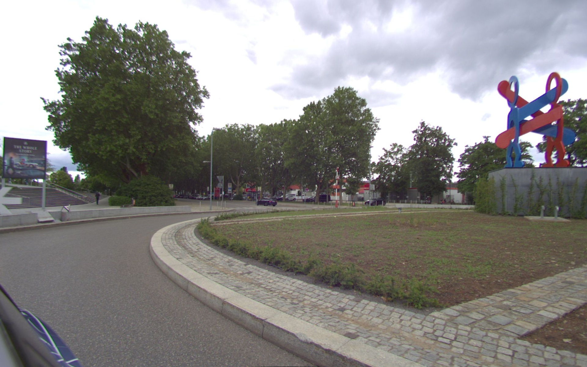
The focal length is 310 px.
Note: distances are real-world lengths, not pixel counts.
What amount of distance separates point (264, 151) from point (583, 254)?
68.4 meters

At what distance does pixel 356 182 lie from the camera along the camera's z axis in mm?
54027

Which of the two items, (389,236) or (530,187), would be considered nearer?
(389,236)

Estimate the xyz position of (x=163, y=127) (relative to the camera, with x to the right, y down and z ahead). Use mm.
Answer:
(-14962, -6359, 36447)

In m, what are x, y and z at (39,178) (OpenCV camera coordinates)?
(-23.67, -0.41, 28.96)

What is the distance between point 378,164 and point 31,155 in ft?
218

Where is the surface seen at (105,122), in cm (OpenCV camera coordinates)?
(-2160, -686, 3579)

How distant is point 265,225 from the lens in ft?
42.6

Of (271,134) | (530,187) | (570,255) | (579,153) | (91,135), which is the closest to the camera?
(570,255)

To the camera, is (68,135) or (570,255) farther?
(68,135)

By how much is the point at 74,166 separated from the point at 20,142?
2070 centimetres

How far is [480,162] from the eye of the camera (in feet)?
164

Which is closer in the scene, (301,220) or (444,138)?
(301,220)

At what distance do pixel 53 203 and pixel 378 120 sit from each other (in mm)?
52319

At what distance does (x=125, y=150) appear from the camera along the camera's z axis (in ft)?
114

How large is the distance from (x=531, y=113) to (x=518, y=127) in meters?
1.00

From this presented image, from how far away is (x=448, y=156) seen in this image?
5877 centimetres

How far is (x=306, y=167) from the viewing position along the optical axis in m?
59.6

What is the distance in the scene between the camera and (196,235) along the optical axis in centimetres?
1055

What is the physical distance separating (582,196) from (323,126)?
41.2 meters

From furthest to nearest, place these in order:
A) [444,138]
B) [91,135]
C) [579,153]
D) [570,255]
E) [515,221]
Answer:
[444,138]
[579,153]
[91,135]
[515,221]
[570,255]

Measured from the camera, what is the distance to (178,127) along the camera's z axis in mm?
38206

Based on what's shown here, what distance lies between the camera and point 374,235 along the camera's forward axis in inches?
358
